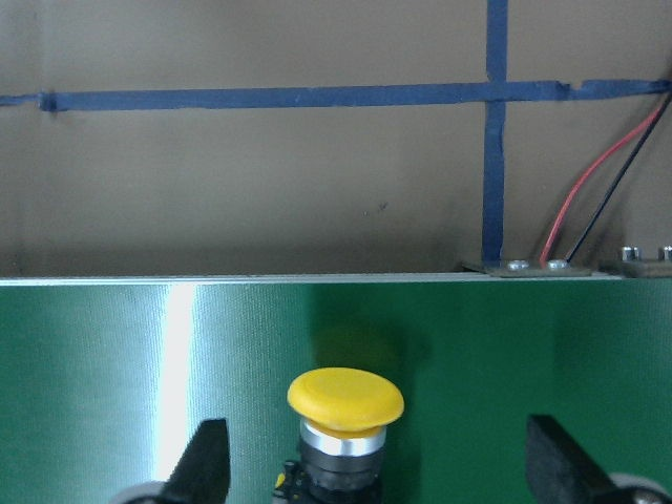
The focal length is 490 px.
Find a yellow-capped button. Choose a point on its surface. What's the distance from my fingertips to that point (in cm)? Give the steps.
Where the fingertips would meet: pixel (374, 427), depth ≈ 16.0 cm
Yellow-capped button: pixel (341, 399), depth ≈ 16.6 cm
Ahead = object depth - fingertip depth = 16.6 - 16.0 = 0.6 cm
Right of the fingertips ≈ -1.1 cm
Down from the fingertips ≈ -0.7 cm
Straight-line distance = √(ahead² + right² + down²) = √(0.6² + (-1.1)² + (-0.7)²) = 1.4 cm
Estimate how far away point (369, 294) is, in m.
0.184
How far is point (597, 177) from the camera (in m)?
0.243
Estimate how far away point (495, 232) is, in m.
0.248
